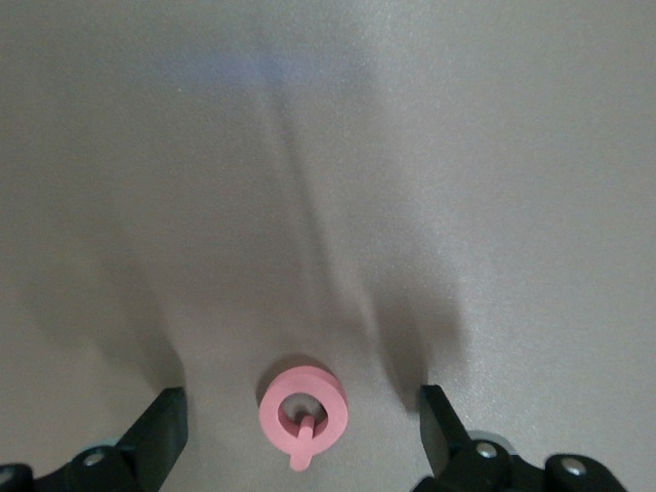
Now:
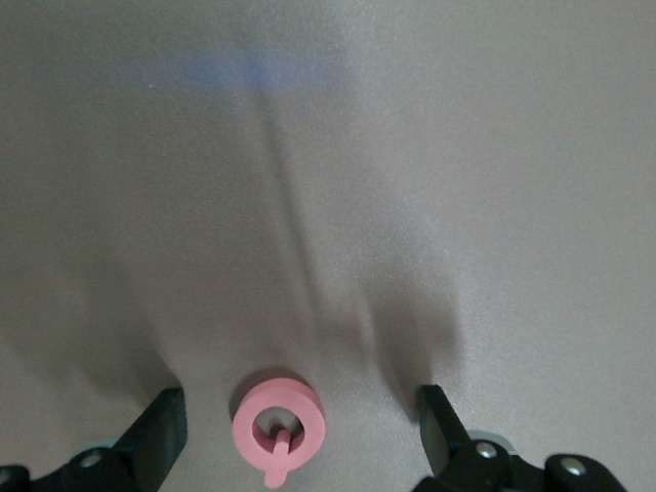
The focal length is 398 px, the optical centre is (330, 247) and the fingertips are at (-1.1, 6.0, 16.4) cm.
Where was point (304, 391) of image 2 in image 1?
[327, 378]
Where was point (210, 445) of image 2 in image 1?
[238, 429]
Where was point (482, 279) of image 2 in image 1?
[501, 269]
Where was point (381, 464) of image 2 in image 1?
[403, 451]
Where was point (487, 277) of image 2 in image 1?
[506, 267]
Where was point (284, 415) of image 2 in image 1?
[308, 401]
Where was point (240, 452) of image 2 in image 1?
[267, 436]
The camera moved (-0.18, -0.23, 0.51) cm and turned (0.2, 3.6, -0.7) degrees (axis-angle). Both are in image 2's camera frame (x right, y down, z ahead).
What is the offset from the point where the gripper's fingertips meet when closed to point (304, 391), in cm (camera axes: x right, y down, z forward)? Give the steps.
Same point in image 1: (327, 378)
Lens distortion: small
Corrected for the turn = (327, 378) rotated by (-0.2, -3.6, 0.7) degrees = (300, 380)
Parallax in y = 380 - 391 = -11 px
Pixels from centre = 380 - 247 = 133 px
Depth = (focal length * move down - pixels from centre * move ahead) / parallax = (398 * (-0.23) - 133 * 0.51) / (-11) = (-91.54 - 67.83) / (-11) = -159.37 / (-11) = 14.5 cm
Right of the camera = (x - centre x) * depth / focal length = (304 - 330) * 14.5 / 398 = -0.9 cm
Down from the camera = (y - centre y) * depth / focal length = (391 - 247) * 14.5 / 398 = 5.2 cm
From the fingertips = (right, down, depth) - fingertips = (-0.9, 5.2, 14.5) - (-1.1, 6.0, 16.4) = (0.2, -0.8, -1.9) cm
Is that point where the fingertips would close? yes
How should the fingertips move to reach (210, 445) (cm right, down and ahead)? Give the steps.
Same point in image 1: (238, 429)
Lens distortion: small
Corrected for the turn = (238, 429) rotated by (-0.2, -3.6, 0.7) degrees = (209, 432)
Parallax in y = 432 - 445 = -13 px
Pixels from centre = 432 - 247 = 185 px
Depth = (focal length * move down - pixels from centre * move ahead) / parallax = (398 * (-0.23) - 185 * 0.51) / (-13) = (-91.54 - 94.35) / (-13) = -185.89 / (-13) = 14.3 cm
Right of the camera = (x - centre x) * depth / focal length = (210 - 330) * 14.3 / 398 = -4.3 cm
Down from the camera = (y - centre y) * depth / focal length = (445 - 247) * 14.3 / 398 = 7.1 cm
From the fingertips = (right, down, depth) - fingertips = (-4.3, 7.1, 14.3) - (-1.1, 6.0, 16.4) = (-3.2, 1.1, -2.1) cm
Is that point where the fingertips would close? maybe
